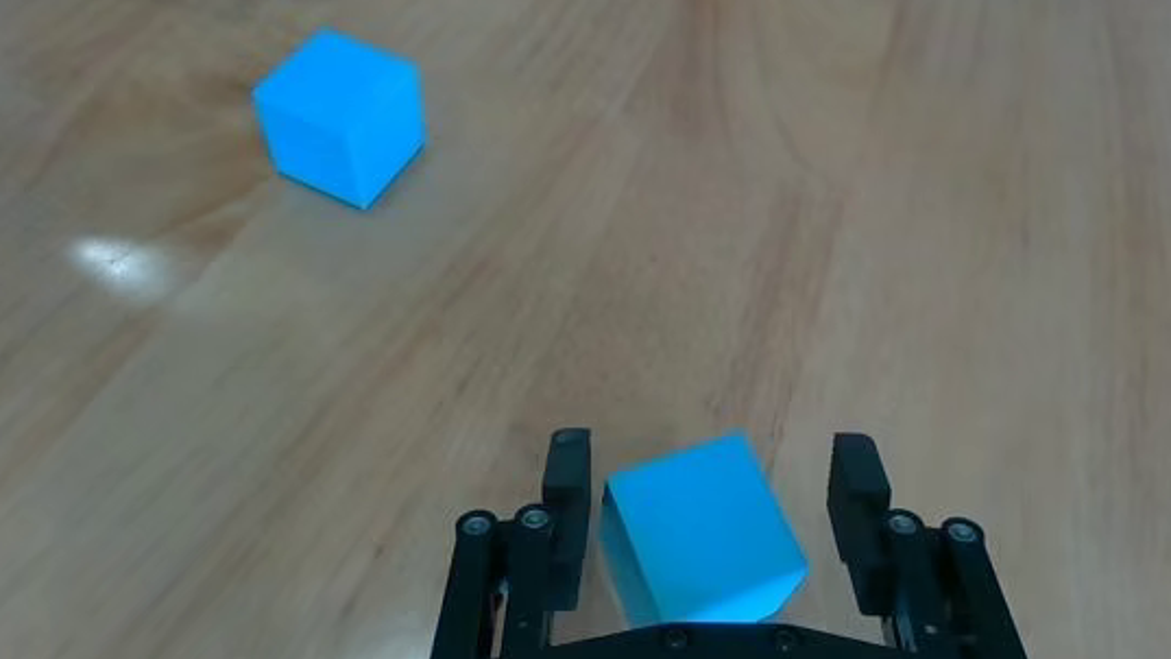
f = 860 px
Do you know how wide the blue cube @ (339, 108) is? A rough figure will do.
44 millimetres
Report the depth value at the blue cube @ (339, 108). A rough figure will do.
220 millimetres
